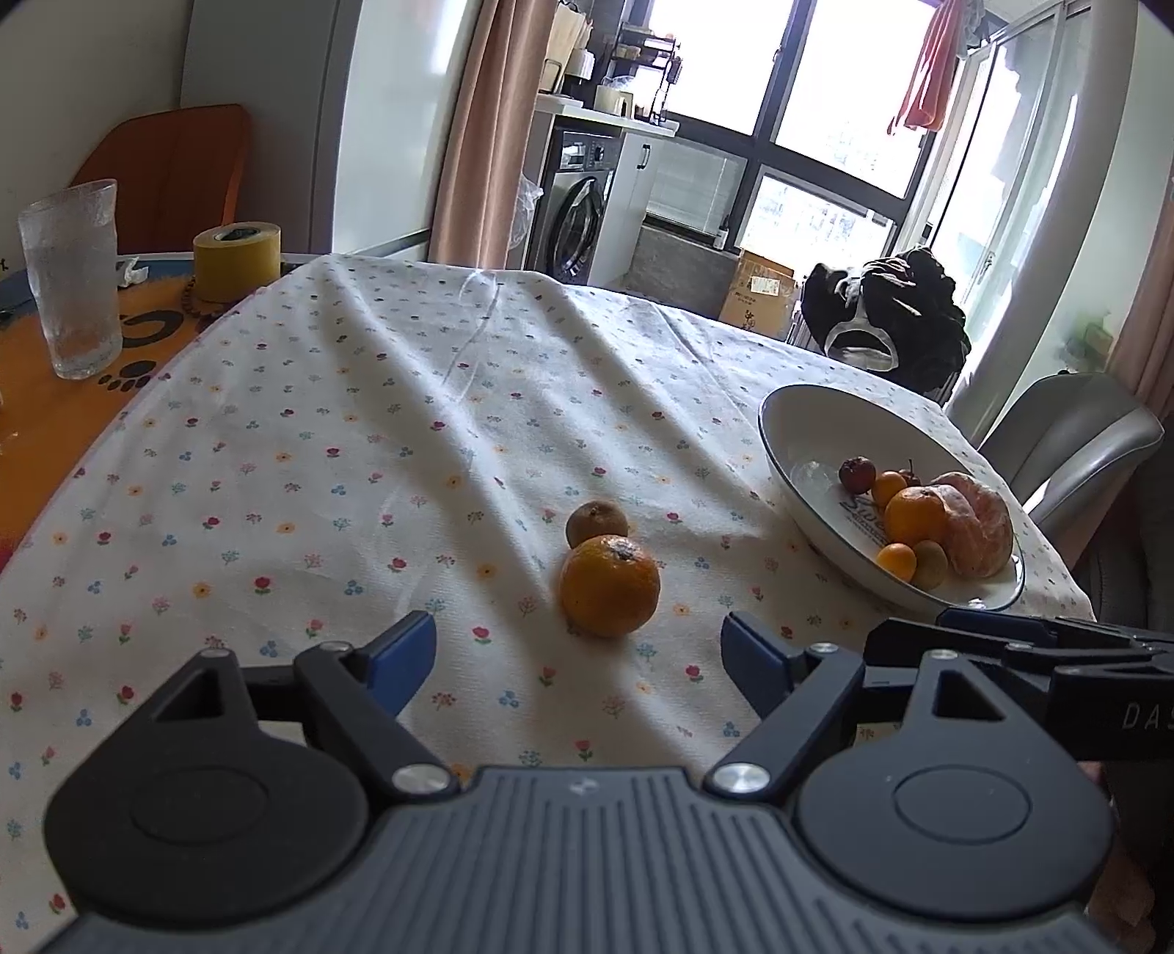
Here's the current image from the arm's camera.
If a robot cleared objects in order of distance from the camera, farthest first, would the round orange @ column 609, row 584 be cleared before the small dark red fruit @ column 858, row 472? no
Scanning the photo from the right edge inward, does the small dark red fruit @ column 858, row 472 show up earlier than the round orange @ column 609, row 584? yes
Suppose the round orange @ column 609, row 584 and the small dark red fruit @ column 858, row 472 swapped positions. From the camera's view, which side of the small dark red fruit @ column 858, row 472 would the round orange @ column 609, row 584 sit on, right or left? right
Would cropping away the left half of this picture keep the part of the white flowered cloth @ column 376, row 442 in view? no
